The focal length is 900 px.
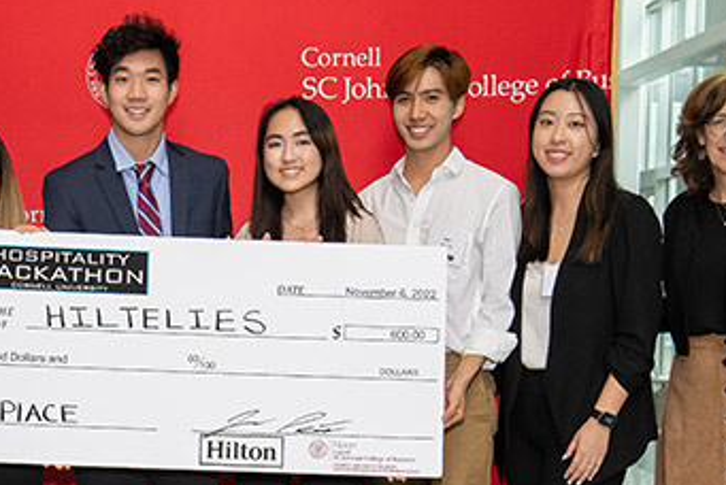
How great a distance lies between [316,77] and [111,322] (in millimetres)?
1001

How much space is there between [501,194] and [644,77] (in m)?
11.0

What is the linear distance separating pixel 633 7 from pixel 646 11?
0.71 feet

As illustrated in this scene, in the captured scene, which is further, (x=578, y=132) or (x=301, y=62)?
(x=301, y=62)

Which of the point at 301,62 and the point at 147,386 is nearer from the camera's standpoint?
the point at 147,386

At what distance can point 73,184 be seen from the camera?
7.65 ft

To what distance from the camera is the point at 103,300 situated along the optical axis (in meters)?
2.17

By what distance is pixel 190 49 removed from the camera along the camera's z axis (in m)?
2.69

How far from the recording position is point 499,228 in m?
2.37

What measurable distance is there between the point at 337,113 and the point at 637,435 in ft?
4.05

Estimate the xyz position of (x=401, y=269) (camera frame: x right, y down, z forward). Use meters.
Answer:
(0.09, 0.07, 2.25)

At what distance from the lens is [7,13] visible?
8.56 ft

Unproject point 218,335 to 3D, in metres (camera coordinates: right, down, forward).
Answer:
(-0.36, 0.23, 2.21)

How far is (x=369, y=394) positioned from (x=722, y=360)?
2.91ft

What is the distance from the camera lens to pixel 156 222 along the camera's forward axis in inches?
93.8

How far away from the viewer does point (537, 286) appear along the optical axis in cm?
234

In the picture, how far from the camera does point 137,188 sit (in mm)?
2388

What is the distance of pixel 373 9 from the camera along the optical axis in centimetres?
273

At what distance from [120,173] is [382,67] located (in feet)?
2.83

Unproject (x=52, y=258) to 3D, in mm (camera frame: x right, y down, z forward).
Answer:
(-767, 37, 2147)
